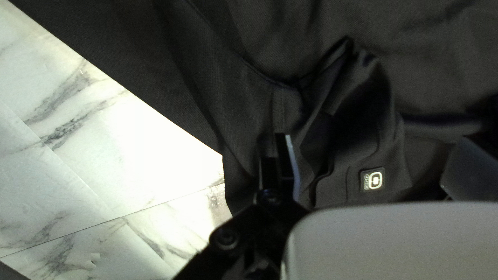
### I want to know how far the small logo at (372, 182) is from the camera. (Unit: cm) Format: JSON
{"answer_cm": 24.6}

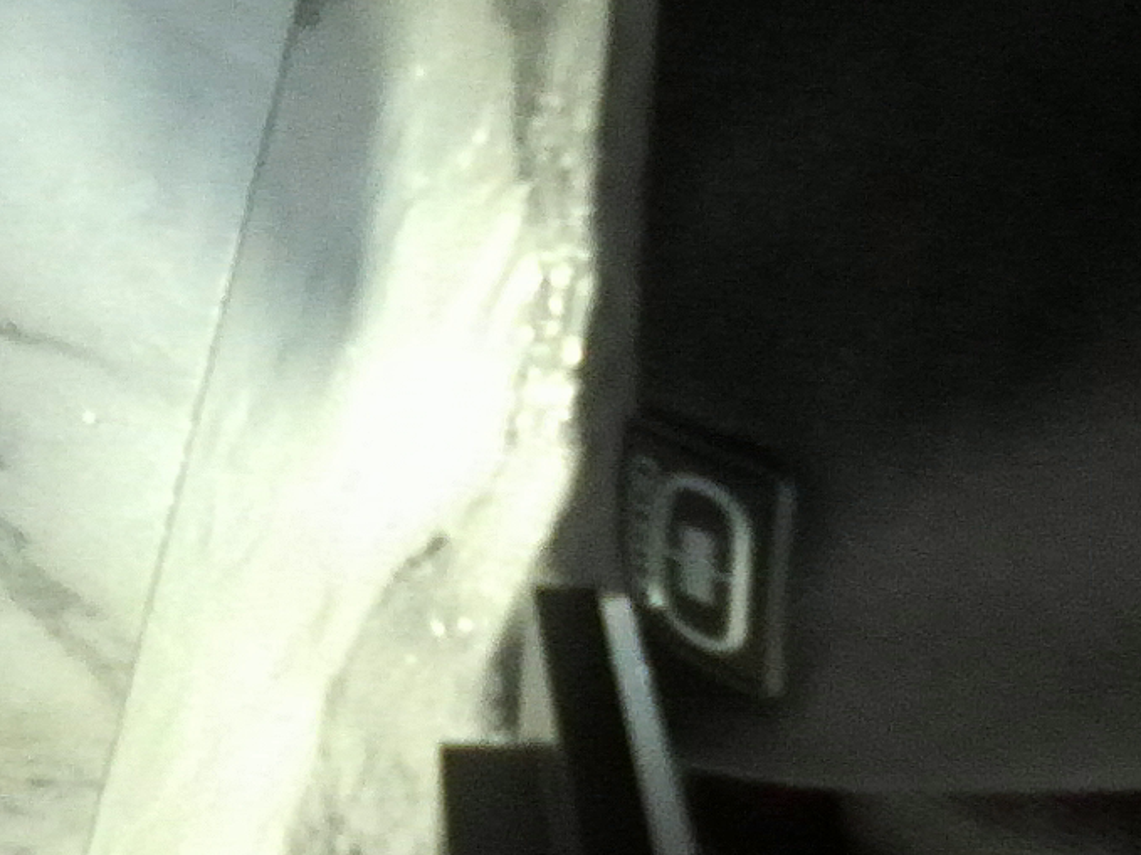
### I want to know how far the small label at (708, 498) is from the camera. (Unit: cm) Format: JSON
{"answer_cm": 16.3}

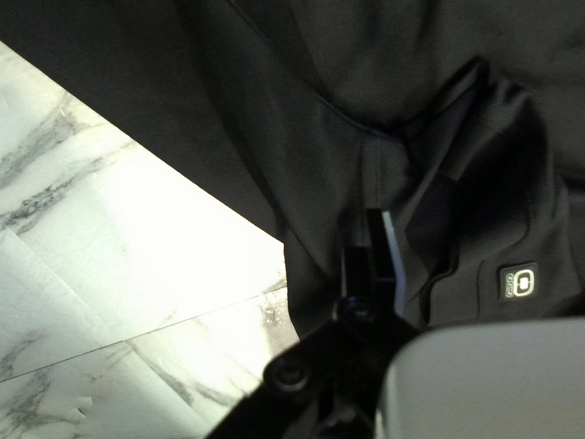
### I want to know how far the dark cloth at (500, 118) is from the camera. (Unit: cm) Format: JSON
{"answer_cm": 18.9}

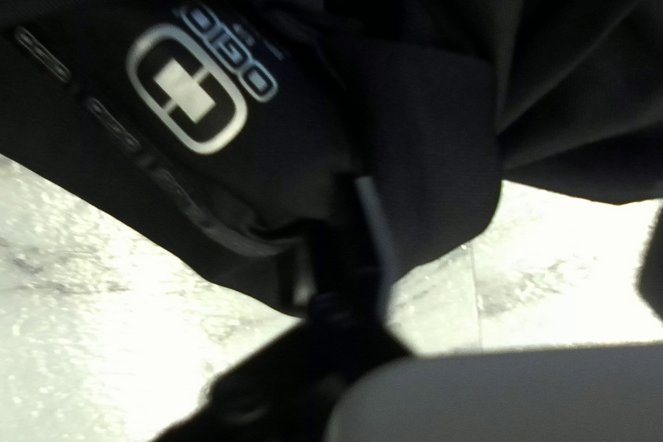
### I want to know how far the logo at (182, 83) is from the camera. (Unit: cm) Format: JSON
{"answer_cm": 17.9}

